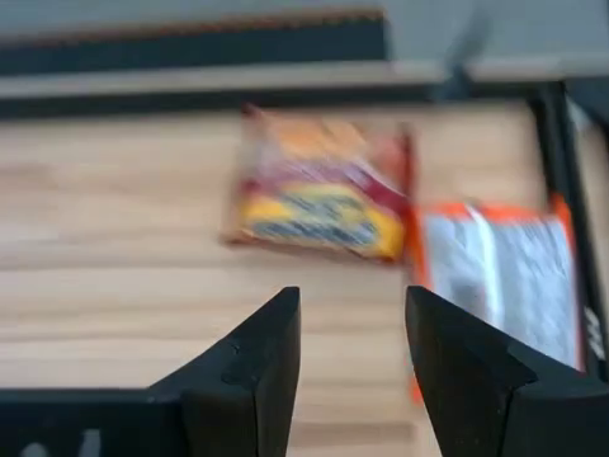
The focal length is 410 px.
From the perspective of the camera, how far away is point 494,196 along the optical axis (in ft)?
1.103

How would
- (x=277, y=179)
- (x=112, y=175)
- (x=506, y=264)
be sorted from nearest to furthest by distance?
(x=506, y=264) → (x=277, y=179) → (x=112, y=175)

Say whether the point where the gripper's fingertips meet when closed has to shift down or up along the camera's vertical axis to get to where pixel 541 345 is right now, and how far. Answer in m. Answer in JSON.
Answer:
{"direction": "down", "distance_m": 0.060}

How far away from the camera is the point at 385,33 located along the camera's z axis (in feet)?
1.266

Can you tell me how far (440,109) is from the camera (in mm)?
360

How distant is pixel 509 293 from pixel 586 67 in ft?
0.727

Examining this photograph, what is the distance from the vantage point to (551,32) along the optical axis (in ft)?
1.228

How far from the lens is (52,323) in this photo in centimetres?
34.0

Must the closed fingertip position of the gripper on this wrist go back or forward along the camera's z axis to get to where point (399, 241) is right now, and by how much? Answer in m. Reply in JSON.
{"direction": "forward", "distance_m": 0.197}

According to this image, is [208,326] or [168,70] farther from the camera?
[168,70]

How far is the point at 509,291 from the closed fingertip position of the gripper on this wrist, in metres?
0.214

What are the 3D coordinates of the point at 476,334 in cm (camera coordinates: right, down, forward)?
(3.2, 2.0, 7.5)

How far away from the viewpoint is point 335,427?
11.83 inches

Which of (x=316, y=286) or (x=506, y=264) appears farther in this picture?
(x=316, y=286)

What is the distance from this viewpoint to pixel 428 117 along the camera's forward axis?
14.17 inches

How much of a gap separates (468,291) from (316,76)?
0.747ft

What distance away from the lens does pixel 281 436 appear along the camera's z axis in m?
0.077

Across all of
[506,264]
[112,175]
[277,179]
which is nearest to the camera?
[506,264]

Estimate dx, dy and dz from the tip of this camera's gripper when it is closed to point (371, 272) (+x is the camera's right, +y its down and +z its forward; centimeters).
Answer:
(3.9, 1.6, 22.0)

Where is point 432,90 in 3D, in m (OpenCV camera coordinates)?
(0.111, -0.119, 0.351)

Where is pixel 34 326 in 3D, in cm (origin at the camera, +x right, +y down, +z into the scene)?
(-22.0, 8.0, 34.0)

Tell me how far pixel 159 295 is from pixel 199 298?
0.112 ft

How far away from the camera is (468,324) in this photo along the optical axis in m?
0.080

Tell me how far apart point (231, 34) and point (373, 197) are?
228mm

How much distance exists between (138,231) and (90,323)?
83 mm

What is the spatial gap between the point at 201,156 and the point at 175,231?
71 millimetres
